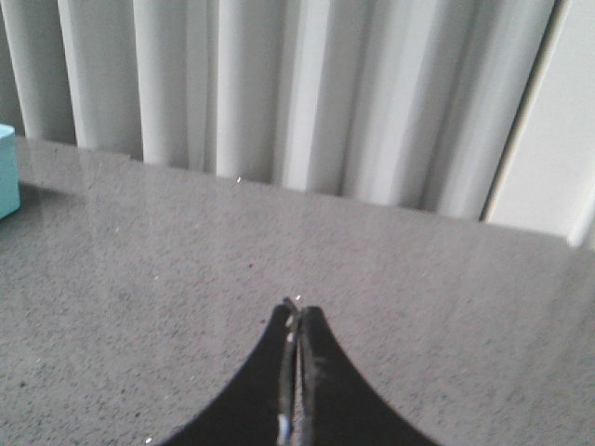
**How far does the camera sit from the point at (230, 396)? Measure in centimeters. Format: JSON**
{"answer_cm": 7.3}

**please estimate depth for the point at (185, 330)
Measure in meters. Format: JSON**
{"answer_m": 0.433}

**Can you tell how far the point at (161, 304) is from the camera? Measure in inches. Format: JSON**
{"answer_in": 18.1}

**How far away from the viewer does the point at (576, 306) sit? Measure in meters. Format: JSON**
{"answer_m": 0.528}

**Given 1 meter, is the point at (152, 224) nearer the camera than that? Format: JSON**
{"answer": true}

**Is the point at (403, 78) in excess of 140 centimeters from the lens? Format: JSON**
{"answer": false}

